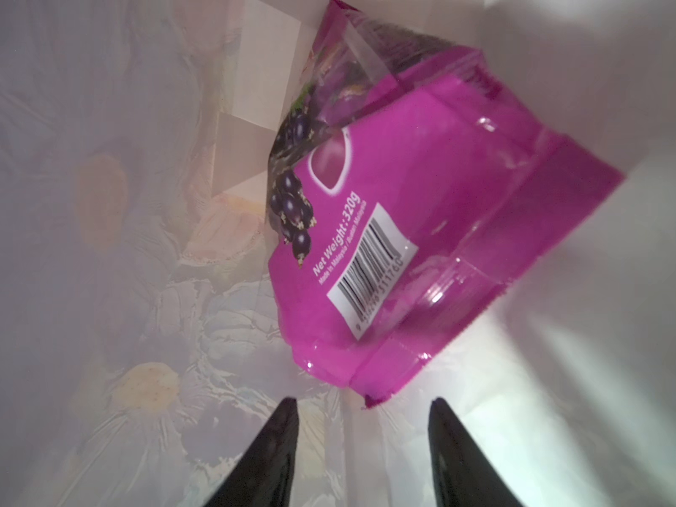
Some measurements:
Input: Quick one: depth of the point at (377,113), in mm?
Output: 95 mm.
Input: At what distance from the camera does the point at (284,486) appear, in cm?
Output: 8.5 cm.
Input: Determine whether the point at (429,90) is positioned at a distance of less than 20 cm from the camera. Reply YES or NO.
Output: YES.
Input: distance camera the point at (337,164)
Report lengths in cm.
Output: 11.4 cm.
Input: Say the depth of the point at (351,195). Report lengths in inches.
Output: 4.4 in.
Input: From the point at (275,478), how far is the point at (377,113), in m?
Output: 0.104 m.
